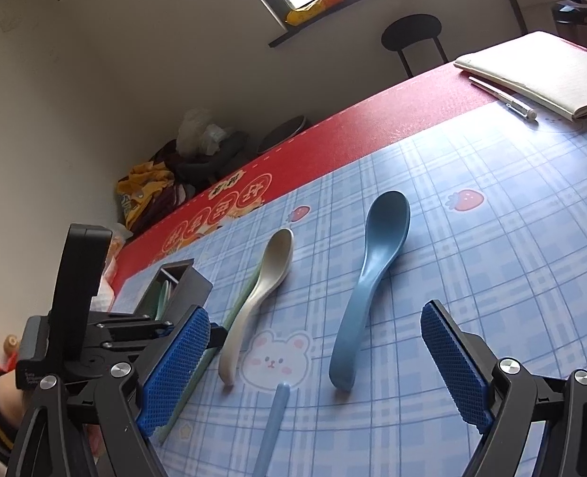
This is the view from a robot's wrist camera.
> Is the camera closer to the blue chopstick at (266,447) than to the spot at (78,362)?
No
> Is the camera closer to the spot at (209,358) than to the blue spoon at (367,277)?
No
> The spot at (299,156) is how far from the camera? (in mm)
It's 445 millimetres away.
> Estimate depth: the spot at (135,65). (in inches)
That's 42.1 inches.
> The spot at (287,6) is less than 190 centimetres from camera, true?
Yes
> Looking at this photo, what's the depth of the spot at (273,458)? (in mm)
The camera is 144 millimetres from the spot at (273,458).
